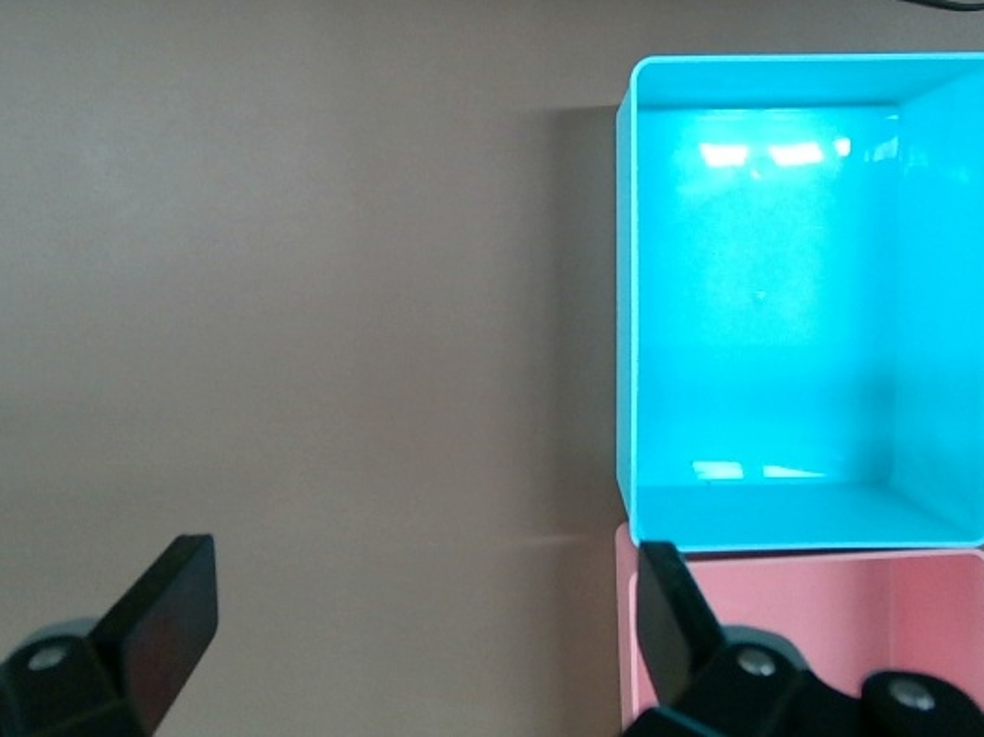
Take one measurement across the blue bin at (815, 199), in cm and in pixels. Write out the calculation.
Actual size ≈ 32.0 cm
Edges: (812, 56), (815, 547)
Apparent size = √((815 - 812)² + (547 - 56)²) = 491 px
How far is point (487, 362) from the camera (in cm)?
56.6
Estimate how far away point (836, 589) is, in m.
0.570
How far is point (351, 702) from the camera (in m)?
0.583
